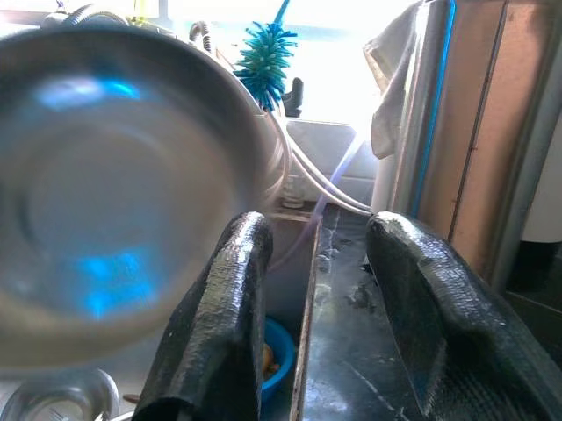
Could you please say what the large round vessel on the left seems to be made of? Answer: It seems to be made of shiny metal, probably stainless steel.
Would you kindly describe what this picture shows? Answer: A gripper with two black fingers reaches over a sink area, with a large shiny metal vessel on the left, a teal bristled brush behind it, a dark countertop, and a cloth hanging near a bright window.
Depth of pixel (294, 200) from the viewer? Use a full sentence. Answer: Pixel (294, 200) appears at a camera distance of 516 millimeters.
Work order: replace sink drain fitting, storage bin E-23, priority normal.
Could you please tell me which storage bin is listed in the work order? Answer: The work order lists storage bin E-23.
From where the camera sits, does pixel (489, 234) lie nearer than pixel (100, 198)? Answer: Nope.
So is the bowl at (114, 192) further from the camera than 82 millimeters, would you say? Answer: Yep.
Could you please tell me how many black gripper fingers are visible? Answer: There are two black gripper fingers visible.
